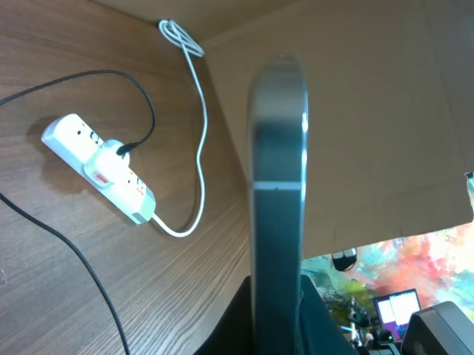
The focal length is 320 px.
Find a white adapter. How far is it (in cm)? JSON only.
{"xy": [88, 153], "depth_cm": 45.4}
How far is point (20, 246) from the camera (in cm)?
36.6
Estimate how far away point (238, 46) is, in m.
0.962
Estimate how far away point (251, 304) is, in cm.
7.1
